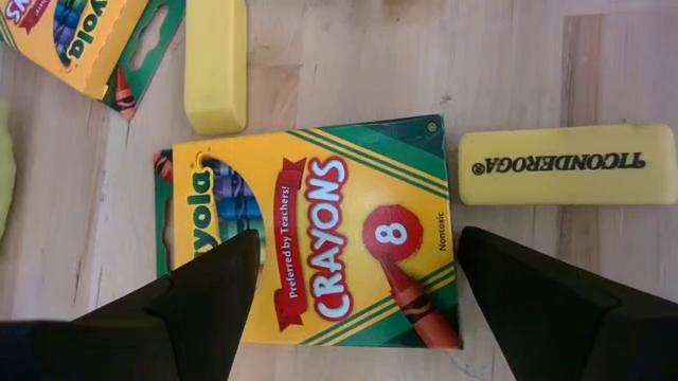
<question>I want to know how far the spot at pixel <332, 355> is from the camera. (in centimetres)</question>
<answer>11.8 cm.</answer>
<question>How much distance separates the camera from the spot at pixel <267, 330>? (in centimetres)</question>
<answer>11.3 cm.</answer>
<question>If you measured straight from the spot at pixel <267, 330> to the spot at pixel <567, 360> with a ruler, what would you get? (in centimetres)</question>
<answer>8.3 cm.</answer>
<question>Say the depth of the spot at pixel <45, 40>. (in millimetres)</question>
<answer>148 mm.</answer>
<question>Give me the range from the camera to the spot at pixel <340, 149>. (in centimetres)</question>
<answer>11.0 cm.</answer>
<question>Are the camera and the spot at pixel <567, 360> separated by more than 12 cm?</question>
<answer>Nope.</answer>
